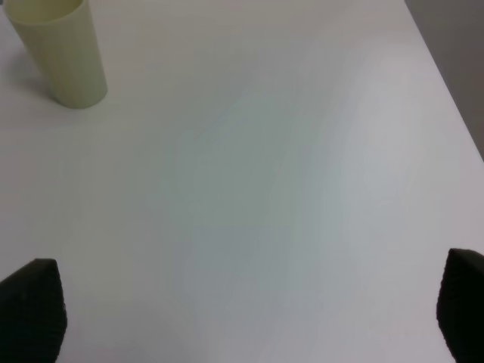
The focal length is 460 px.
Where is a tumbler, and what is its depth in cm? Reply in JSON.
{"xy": [60, 54], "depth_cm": 35.8}
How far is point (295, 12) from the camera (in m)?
0.544
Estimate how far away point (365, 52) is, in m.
0.507
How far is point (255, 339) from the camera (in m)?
0.309
